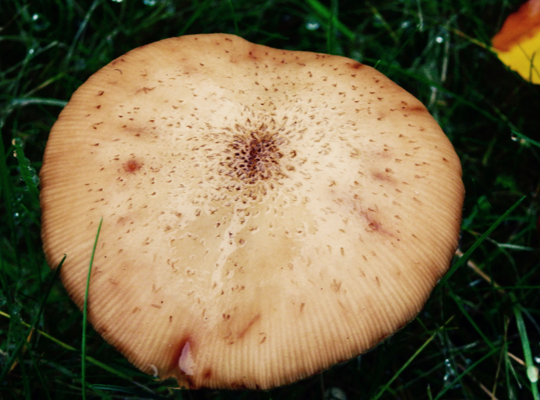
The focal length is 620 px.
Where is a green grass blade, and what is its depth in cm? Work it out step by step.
Position in the image: (478, 243)
Endpoints: (438, 286), (524, 195)
Apparent span = √((524 - 438)² + (286 - 195)²) = 125 px
True span ≈ 2.7 cm
Depth = focal length · true span / apparent span = 620 · 2.7 / 125 = 13.4 cm
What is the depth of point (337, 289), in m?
0.112
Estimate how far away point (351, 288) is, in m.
0.112
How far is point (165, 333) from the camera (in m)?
0.112
